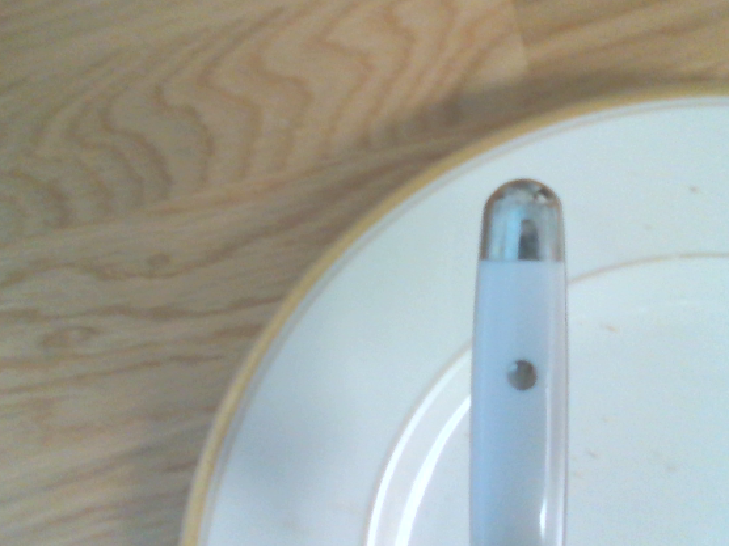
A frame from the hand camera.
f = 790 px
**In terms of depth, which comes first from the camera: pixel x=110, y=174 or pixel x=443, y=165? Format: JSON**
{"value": "pixel x=443, y=165"}

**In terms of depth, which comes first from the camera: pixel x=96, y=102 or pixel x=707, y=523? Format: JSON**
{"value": "pixel x=707, y=523"}

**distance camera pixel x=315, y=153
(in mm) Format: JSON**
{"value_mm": 221}

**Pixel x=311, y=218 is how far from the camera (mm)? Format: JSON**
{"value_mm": 219}

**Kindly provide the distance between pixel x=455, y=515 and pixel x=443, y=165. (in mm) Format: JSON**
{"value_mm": 86}

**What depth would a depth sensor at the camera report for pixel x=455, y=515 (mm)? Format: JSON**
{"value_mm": 199}

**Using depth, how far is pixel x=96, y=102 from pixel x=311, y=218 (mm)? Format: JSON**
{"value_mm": 72}

